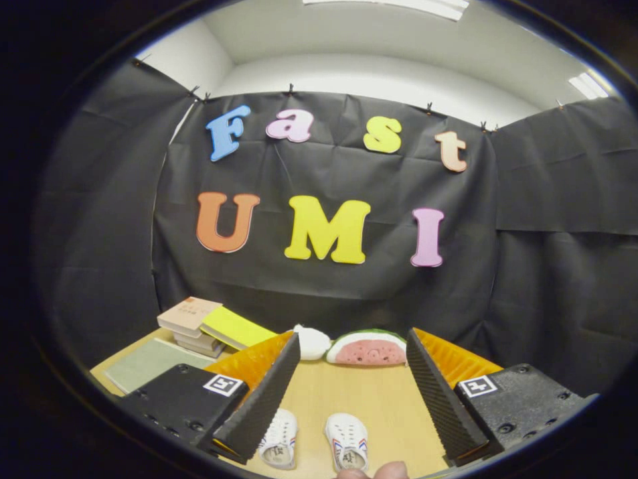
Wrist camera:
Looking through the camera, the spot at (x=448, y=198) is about 36 inches away.
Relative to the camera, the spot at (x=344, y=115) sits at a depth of 37 inches.
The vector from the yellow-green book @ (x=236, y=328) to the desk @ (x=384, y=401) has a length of 20 inches.
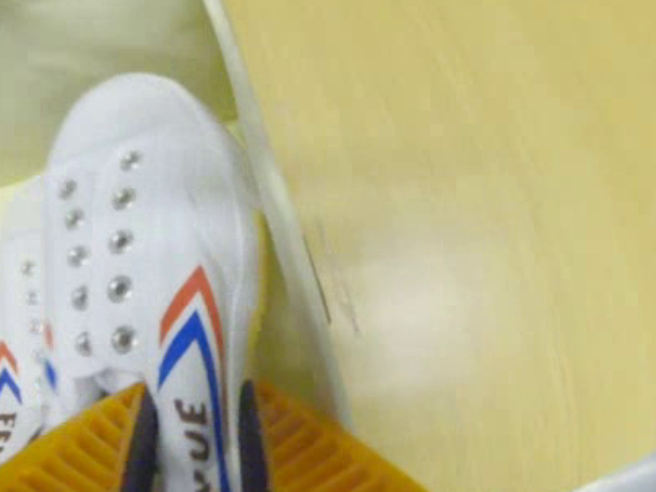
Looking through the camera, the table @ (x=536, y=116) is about 12 inches away.
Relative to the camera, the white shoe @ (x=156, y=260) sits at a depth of 6 inches.
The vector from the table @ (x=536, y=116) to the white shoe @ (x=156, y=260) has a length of 10 inches.
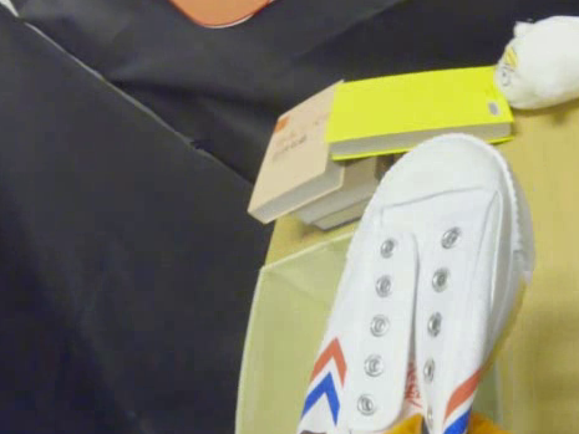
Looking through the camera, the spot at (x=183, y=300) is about 38 inches away.
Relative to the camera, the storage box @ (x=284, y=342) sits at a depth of 15 inches.
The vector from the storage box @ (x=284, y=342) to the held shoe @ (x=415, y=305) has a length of 11 inches.
